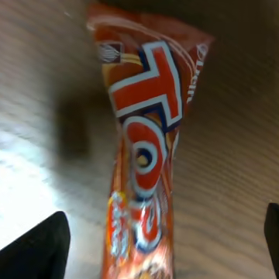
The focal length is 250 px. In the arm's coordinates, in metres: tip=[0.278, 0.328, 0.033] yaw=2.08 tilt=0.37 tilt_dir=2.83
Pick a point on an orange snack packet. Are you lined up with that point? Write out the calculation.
Orange snack packet: at (144, 155)
Going straight down, the gripper lands at: (152, 214)
Offset right in the picture ~ -0.004 m
Offset up in the picture ~ 0.027 m
Picture right, in the arm's axes = (cos(yaw), sin(yaw)) = (cos(2.08), sin(2.08)) = (-0.487, 0.873)
Picture up, in the arm's axes = (-sin(yaw), cos(yaw)) = (-0.873, -0.487)
Move = offset right * picture right + offset up * picture up = -0.004 * (-0.487, 0.873) + 0.027 * (-0.873, -0.487) = (-0.022, -0.017) m
Target = tip + move = (0.278, 0.328) + (-0.022, -0.017) = (0.256, 0.311) m
Length of the move = sqrt((-0.022)**2 + (-0.017)**2) = 0.028 m
Lined up (within 0.02 m)? 0.028 >= 0.02, so no
